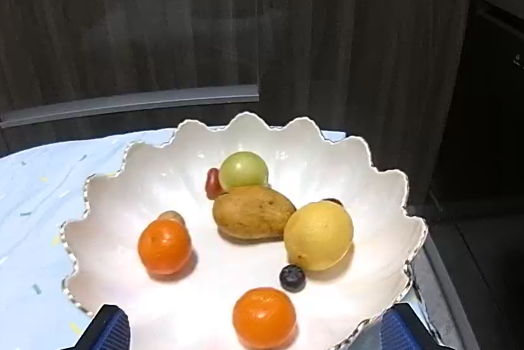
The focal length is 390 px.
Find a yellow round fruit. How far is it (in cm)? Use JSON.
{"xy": [320, 230], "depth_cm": 29.7}
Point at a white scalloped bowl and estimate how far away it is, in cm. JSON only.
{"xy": [179, 319], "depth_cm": 29.4}
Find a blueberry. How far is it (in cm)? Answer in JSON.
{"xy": [292, 276], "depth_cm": 31.1}
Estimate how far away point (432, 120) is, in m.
0.805
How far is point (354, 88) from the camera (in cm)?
75.6
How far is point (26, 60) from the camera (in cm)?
66.2
